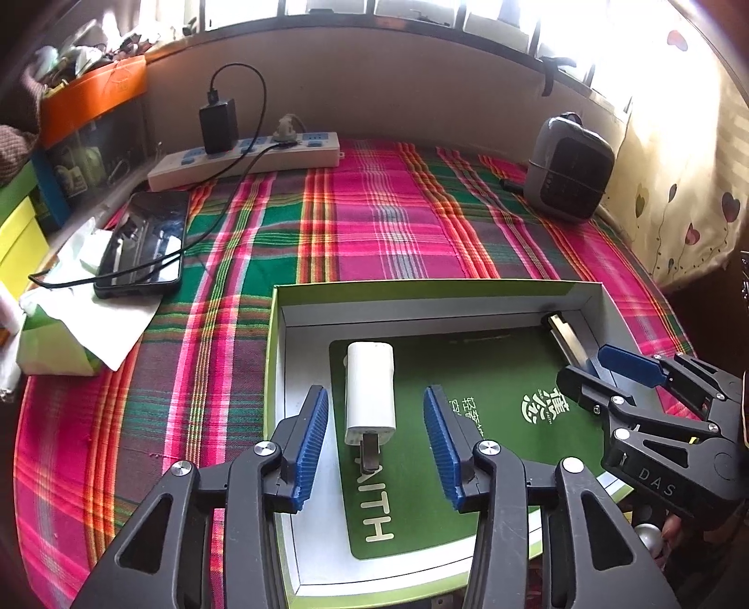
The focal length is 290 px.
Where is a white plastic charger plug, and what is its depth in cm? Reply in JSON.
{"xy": [370, 390], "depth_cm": 11.4}
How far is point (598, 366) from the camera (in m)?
0.172
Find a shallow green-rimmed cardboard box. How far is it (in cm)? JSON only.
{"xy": [421, 290], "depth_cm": 15.8}
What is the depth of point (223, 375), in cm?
14.4
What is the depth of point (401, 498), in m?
0.116
